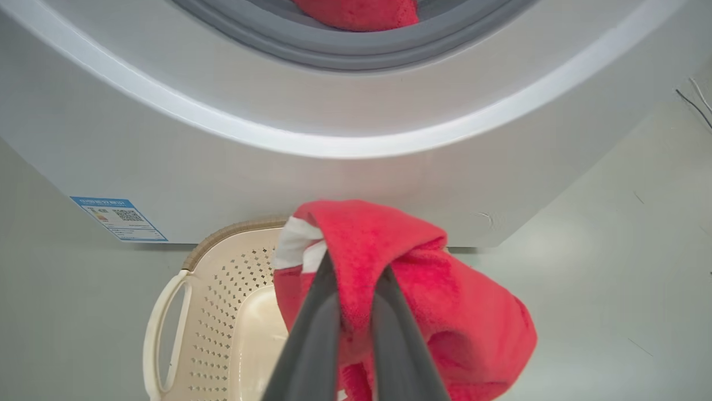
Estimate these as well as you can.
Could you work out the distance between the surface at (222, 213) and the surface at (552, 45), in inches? That's roughly 14.4 inches.
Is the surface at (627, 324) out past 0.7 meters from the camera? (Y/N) N.
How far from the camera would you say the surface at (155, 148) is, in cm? Around 24.7 centimeters.
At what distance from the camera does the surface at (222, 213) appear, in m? About 0.340 meters.
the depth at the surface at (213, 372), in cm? 27.4 centimeters.
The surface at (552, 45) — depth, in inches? Approximately 8.4 inches.
